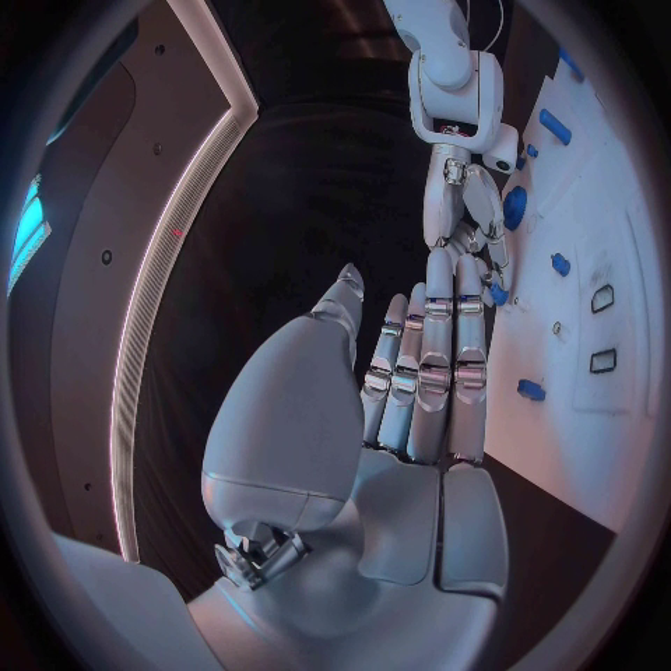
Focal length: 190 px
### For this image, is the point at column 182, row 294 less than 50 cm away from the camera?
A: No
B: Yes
A: No

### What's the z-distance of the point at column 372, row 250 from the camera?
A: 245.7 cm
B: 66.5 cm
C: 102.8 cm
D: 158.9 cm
B: 66.5 cm

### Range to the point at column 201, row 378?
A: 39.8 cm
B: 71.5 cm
B: 71.5 cm

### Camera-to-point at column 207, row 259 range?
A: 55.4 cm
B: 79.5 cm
B: 79.5 cm

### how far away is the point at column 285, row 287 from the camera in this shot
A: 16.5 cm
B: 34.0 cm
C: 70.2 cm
C: 70.2 cm

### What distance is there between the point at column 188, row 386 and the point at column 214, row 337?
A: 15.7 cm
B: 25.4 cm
B: 25.4 cm

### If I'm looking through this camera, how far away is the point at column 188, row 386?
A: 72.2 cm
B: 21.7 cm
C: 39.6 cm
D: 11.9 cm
A: 72.2 cm

